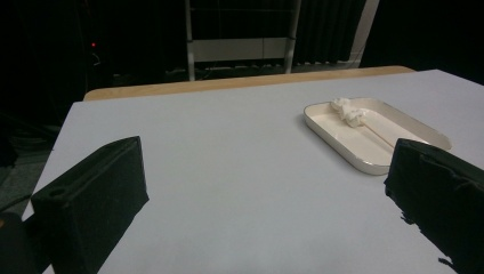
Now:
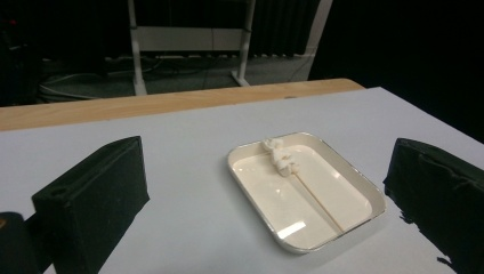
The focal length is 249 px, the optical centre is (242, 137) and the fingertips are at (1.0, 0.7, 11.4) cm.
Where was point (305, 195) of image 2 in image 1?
[374, 140]
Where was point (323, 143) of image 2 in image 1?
[385, 104]
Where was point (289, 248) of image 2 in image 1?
[365, 169]
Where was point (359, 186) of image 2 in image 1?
[422, 135]
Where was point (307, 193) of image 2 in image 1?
[376, 139]
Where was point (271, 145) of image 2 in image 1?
[339, 103]
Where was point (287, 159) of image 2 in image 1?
[355, 112]
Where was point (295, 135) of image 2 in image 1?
[358, 99]
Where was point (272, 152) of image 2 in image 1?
[341, 108]
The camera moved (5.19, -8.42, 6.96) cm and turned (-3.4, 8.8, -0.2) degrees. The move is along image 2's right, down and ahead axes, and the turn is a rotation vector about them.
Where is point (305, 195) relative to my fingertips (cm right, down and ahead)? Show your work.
In image 1: (374, 140)
Lens distortion: small
Without the rotation = (374, 140) rotated by (3.4, -8.8, 0.2) degrees = (328, 126)
Parallax in y = 126 − 195 = -69 px
Pixels from centre = 126 − 137 = -11 px
Depth = (focal length × move down − pixels from centre × move ahead) ÷ parallax = (249 × (-8.42) − (-11) × 6.96) ÷ (-69) = (-2096.58 − (-76.56)) ÷ (-69) = -2020.02 ÷ (-69) = 29.3 cm
Right of the camera = (x − centre x) × depth ÷ focal length = (305 − 242) × 29.3 ÷ 249 = 7.4 cm
Down from the camera = (y − centre y) × depth ÷ focal length = (195 − 137) × 29.3 ÷ 249 = 6.8 cm
Offset = (right, down, depth) − fingertips = (7.4, 6.8, 29.3) − (1.0, 0.7, 11.4) = (6.4, 6.1, 17.9) cm
Is that point where the fingertips would close? no
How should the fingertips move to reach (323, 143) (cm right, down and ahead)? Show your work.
In image 1: (385, 104)
Lens distortion: small
Without the rotation = (385, 104) rotated by (3.4, -8.8, 0.2) degrees = (339, 92)
Parallax in y = 92 − 143 = -51 px
Pixels from centre = 92 − 137 = -45 px
Depth = (focal length × move down − pixels from centre × move ahead) ÷ parallax = (249 × (-8.42) − (-45) × 6.96) ÷ (-51) = (-2096.58 − (-313.2)) ÷ (-51) = -1783.38 ÷ (-51) = 35.0 cm
Right of the camera = (x − centre x) × depth ÷ focal length = (323 − 242) × 35.0 ÷ 249 = 11.4 cm
Down from the camera = (y − centre y) × depth ÷ focal length = (143 − 137) × 35.0 ÷ 249 = 0.8 cm
Offset = (right, down, depth) − fingertips = (11.4, 0.8, 35.0) − (1.0, 0.7, 11.4) = (10.4, 0.1, 23.6) cm
Is that point where the fingertips would close? no
